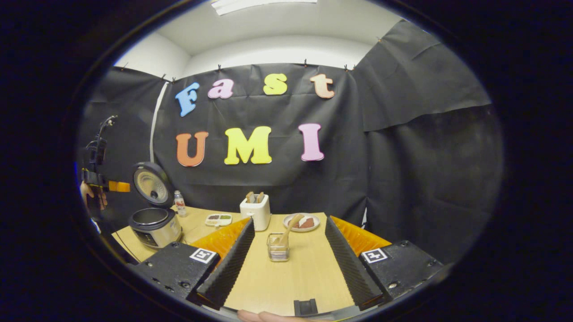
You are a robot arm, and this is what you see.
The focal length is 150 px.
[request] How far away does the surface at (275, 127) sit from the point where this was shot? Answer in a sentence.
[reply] In camera coordinates, the surface at (275, 127) has a depth of 1026 mm.
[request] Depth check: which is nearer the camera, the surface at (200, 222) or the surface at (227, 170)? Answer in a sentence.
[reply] Comparing the surface at (200, 222) with the surface at (227, 170), the nearer to the camera is the surface at (200, 222).
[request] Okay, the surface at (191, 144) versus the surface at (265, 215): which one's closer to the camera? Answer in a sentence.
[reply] Comparing the surface at (191, 144) with the surface at (265, 215), the nearer to the camera is the surface at (265, 215).
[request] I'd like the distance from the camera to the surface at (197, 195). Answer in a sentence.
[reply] In camera coordinates, the surface at (197, 195) has a depth of 952 mm.
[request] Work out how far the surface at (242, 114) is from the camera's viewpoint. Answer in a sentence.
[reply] The distance from the camera to the surface at (242, 114) is 999 mm.
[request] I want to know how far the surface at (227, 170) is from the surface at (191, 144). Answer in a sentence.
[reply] Taking depth into account, the surface at (227, 170) and the surface at (191, 144) are 404 mm apart.
